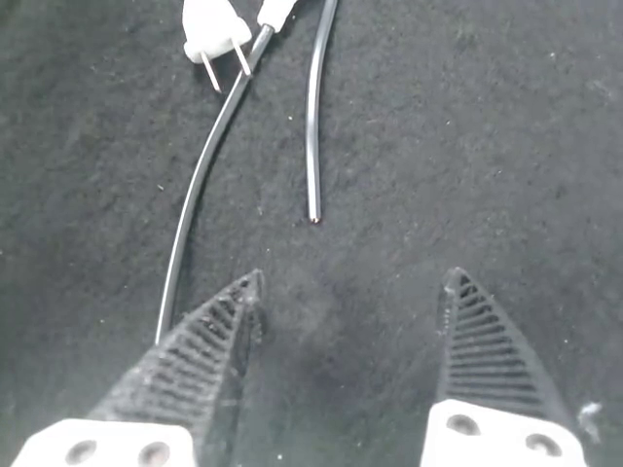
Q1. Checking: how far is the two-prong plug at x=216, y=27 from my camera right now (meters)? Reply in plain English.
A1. The camera is separated from the two-prong plug at x=216, y=27 by 0.156 metres.

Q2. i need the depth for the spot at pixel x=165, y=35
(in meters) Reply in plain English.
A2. The distance from the camera to the spot at pixel x=165, y=35 is 0.169 metres.

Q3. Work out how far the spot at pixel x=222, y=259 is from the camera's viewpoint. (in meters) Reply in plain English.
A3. The spot at pixel x=222, y=259 is at a depth of 0.157 metres.

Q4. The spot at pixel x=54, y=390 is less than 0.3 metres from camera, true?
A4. yes

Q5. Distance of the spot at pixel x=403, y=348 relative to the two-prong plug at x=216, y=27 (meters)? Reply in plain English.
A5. Between the two-prong plug at x=216, y=27 and the spot at pixel x=403, y=348, the distance is 0.131 metres.

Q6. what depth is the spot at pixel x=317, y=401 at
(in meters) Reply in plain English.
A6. The photo places the spot at pixel x=317, y=401 at a depth of 0.152 metres.

